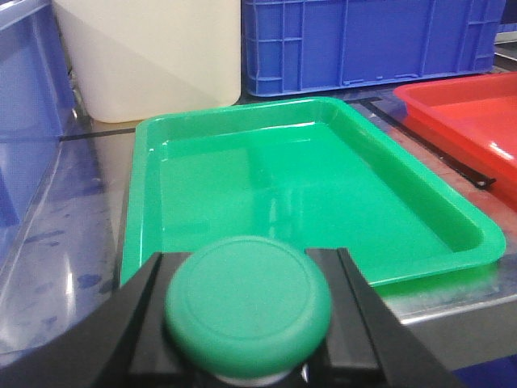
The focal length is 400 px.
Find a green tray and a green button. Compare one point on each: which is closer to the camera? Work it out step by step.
Green tray: at (300, 173), depth ≈ 41.7 cm
Green button: at (248, 299), depth ≈ 8.5 cm
Compare the depths: 8.5 < 41.7
Closer: green button
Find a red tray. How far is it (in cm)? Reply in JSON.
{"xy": [465, 115], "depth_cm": 52.4}
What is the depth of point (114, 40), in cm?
49.2
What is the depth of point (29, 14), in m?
0.419
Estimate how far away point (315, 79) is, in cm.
61.1
